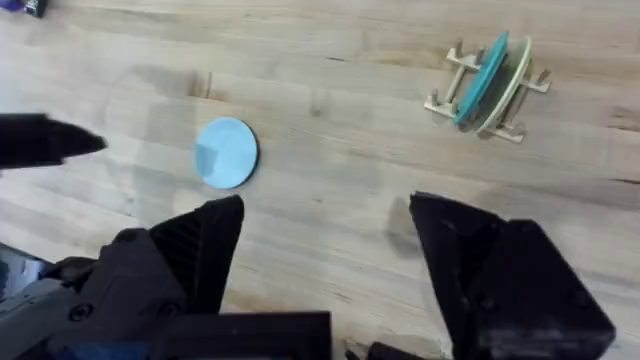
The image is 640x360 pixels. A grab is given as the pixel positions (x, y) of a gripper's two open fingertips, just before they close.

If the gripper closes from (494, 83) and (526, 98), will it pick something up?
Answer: Yes

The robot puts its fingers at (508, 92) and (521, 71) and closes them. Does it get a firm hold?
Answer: No

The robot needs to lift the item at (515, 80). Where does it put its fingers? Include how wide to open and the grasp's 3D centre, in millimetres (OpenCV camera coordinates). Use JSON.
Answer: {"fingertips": [[497, 83], [525, 93]], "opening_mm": 30, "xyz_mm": [196, -91, 383]}

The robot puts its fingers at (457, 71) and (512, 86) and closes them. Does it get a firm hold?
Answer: No

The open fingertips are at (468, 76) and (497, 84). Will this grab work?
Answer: Yes

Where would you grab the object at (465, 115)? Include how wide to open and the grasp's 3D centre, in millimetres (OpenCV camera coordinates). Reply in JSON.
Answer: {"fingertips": [[468, 74], [499, 84]], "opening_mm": 33, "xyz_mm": [172, -103, 394]}

